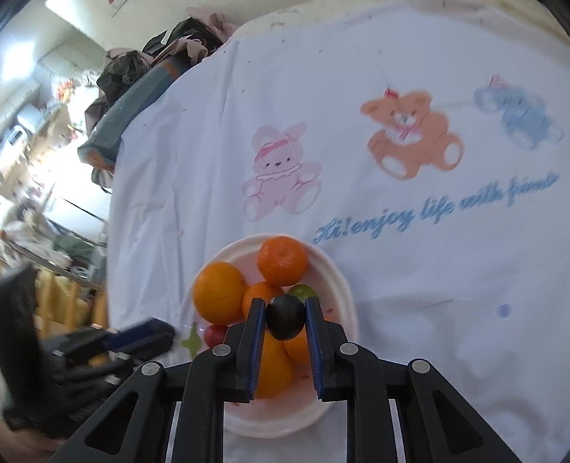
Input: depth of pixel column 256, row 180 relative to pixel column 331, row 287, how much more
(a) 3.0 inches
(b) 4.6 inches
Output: (b) 4.6 inches
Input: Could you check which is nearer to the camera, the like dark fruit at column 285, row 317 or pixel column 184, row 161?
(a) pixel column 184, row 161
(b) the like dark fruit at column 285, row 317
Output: (b) the like dark fruit at column 285, row 317
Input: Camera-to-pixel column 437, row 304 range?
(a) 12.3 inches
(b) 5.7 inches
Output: (b) 5.7 inches
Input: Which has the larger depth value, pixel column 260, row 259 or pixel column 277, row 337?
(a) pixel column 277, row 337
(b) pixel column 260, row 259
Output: (b) pixel column 260, row 259
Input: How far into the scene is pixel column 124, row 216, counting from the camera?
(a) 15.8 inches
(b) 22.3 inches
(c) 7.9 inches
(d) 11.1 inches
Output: (a) 15.8 inches
